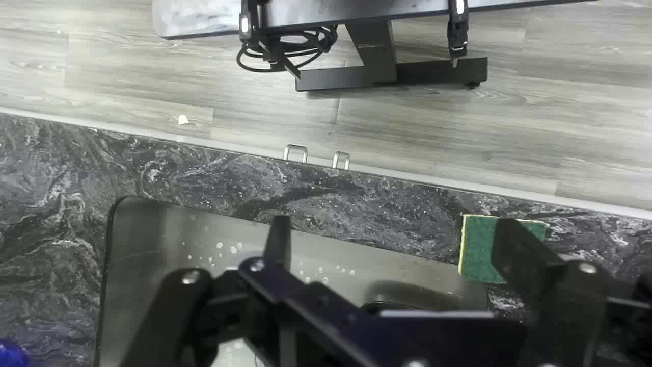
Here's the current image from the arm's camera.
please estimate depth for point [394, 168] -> 53.8 inches
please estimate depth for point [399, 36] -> 51.7 inches
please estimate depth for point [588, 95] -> 47.5 inches
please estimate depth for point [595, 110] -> 47.5 inches
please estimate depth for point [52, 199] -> 21.8 inches
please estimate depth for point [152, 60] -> 61.4 inches
